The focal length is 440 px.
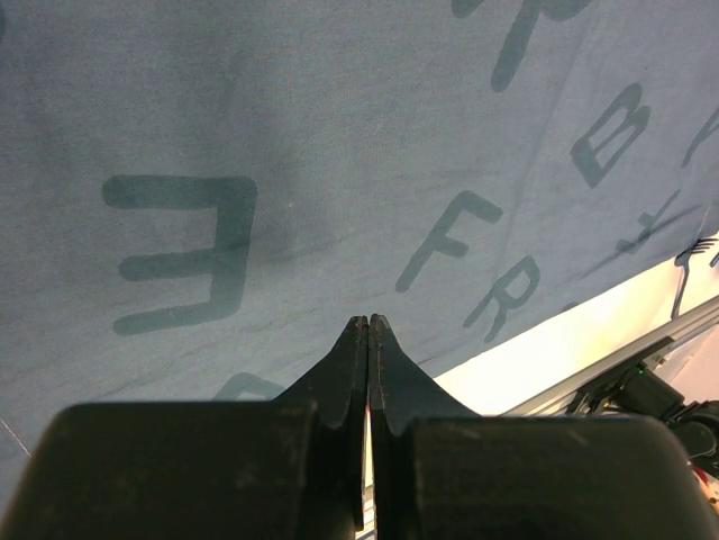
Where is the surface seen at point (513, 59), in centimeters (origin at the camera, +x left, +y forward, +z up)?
(-5.4, 15.8, 7.7)

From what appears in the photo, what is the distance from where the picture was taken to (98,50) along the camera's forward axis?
96 mm

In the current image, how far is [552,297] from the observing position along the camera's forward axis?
1.009 ft

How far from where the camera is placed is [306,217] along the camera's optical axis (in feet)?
0.505

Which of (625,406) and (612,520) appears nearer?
(612,520)

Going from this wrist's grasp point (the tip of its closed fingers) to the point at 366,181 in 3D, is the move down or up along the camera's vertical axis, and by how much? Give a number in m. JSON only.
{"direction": "up", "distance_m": 0.051}

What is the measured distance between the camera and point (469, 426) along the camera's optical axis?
0.033 metres

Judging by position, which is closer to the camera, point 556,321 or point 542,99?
point 542,99

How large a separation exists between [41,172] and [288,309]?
9.5cm

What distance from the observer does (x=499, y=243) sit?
0.756 ft

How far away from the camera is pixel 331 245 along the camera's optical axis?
169 mm

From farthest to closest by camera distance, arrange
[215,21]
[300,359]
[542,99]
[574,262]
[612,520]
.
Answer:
[574,262] > [300,359] > [542,99] > [215,21] > [612,520]

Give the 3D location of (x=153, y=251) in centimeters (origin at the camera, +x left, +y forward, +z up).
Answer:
(6.4, 13.2, 0.6)

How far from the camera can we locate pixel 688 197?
33.2 cm

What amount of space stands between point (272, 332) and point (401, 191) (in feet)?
0.253

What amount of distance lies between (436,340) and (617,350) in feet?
1.151

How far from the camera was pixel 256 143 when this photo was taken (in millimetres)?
128

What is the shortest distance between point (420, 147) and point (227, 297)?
89 millimetres

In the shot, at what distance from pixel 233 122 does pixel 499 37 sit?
0.095m

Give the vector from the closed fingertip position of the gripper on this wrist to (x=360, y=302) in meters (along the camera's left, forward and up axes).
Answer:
(0.003, 0.050, 0.005)

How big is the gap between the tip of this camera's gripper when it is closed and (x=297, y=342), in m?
0.055

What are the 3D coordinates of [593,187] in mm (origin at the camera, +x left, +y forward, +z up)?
(-130, 247, 47)

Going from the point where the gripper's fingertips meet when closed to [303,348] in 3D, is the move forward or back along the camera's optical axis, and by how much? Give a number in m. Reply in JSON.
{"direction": "forward", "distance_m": 0.048}

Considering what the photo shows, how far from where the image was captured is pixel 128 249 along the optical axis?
12.7 cm

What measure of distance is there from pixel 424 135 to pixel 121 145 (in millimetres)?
98

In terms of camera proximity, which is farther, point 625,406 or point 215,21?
point 625,406

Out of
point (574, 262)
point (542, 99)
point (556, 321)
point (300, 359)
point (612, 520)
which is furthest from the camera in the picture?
point (556, 321)
